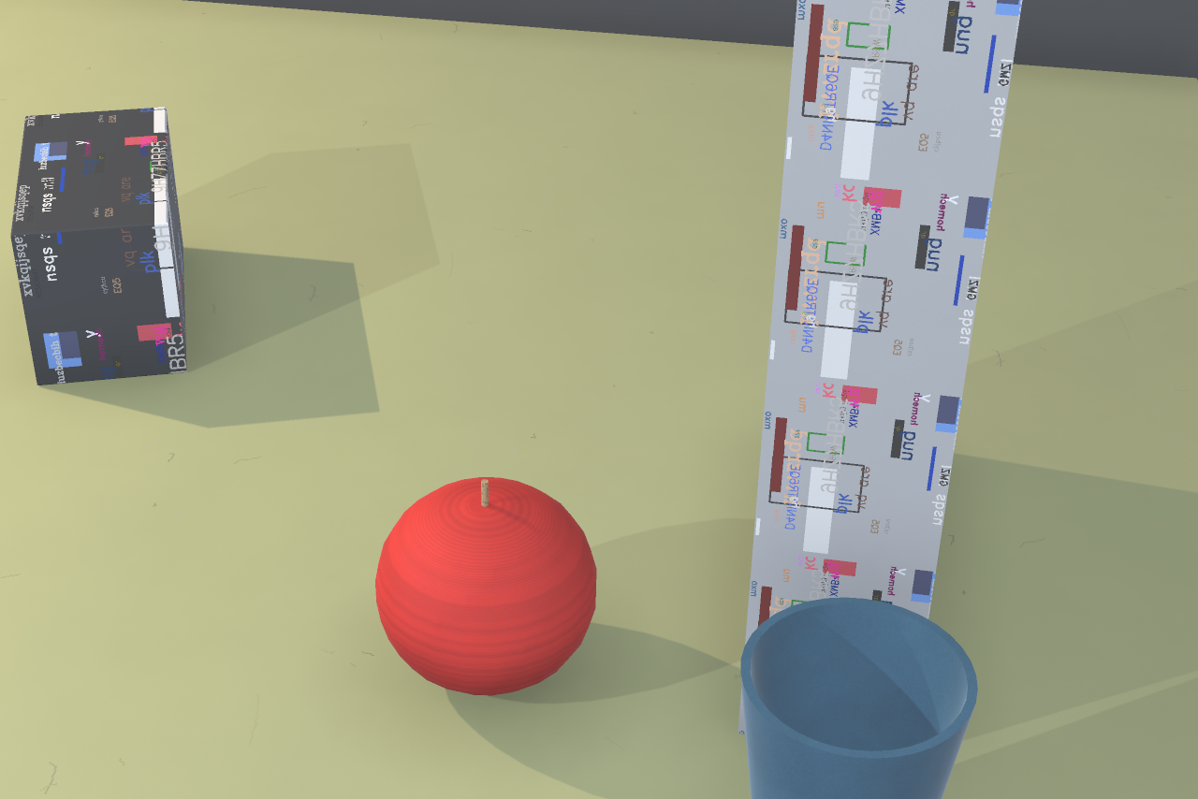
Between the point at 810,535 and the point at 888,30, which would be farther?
the point at 810,535

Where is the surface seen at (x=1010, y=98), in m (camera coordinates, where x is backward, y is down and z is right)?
(-1.132, -0.180, 0.247)

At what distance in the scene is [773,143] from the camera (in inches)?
42.39

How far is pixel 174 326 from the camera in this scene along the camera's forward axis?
85.5 centimetres

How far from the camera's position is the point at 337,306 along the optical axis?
0.921 metres

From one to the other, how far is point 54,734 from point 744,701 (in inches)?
10.22

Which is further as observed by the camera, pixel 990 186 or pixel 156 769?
pixel 156 769

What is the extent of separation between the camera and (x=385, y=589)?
670 mm

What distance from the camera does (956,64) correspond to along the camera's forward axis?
52.6 centimetres

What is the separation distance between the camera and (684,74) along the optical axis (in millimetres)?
1153

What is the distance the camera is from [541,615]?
2.152ft

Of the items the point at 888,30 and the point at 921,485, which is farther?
the point at 921,485

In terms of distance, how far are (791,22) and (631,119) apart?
149mm

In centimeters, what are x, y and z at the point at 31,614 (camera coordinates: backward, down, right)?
(-72.8, 8.3, -21.9)

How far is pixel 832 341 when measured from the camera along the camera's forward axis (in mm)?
583

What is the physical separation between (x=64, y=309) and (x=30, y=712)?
0.221 m

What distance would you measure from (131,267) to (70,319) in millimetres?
38
